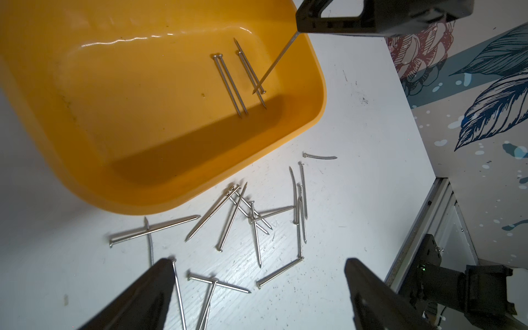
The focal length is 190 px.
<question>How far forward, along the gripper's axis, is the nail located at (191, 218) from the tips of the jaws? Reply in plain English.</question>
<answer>8.0 centimetres in the pointing direction.</answer>
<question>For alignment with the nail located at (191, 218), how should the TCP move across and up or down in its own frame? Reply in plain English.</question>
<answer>It's 7.0 centimetres left and 4.4 centimetres down.</answer>
